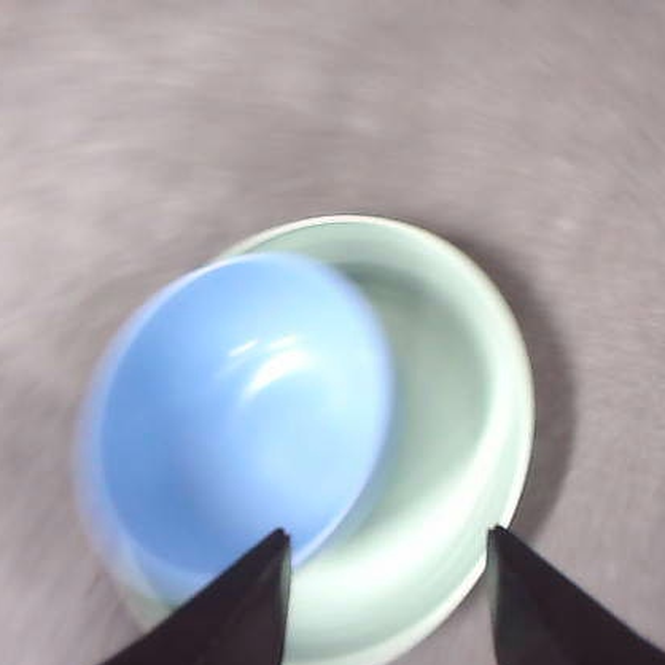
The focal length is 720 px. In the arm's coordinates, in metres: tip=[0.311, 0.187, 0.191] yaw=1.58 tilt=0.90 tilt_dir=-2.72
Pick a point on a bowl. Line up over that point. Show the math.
Bowl: at (237, 414)
Going straight down, the gripper lands at: (583, 634)
Offset right in the image ≈ -0.142 m
Offset up in the image ≈ 0.097 m
Image right, in the arm's axes = (cos(yaw), sin(yaw)) = (cos(1.58), sin(1.58)) = (-0.009, 1.000)
Image up, in the arm's axes = (-sin(yaw), cos(yaw)) = (-1.000, -0.009)
Move = offset right × image right + offset up × image up = -0.142 × (-0.009, 1.000) + 0.097 × (-1.000, -0.009) = (-0.096, -0.143) m
Target = tip + move = (0.311, 0.187) + (-0.096, -0.143) = (0.215, 0.044) m
Distance to move = √((-0.096)² + (-0.143)²) = 0.172 m
Already lined up (within 0.02 m)? 0.172 ≥ 0.02, so no
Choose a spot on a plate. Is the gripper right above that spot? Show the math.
Plate: at (460, 414)
Going straight down, the gripper lands at: (583, 634)
Offset right in the image ≈ -0.037 m
Offset up in the image ≈ 0.084 m
Image right, in the arm's axes = (cos(yaw), sin(yaw)) = (cos(1.58), sin(1.58)) = (-0.009, 1.000)
Image up, in the arm's axes = (-sin(yaw), cos(yaw)) = (-1.000, -0.009)
Move = offset right × image right + offset up × image up = -0.037 × (-0.009, 1.000) + 0.084 × (-1.000, -0.009) = (-0.084, -0.038) m
Target = tip + move = (0.311, 0.187) + (-0.084, -0.038) = (0.227, 0.149) m
Distance to move = √((-0.084)² + (-0.038)²) = 0.092 m
Lined up (within 0.02 m)? 0.092 ≥ 0.02, so no
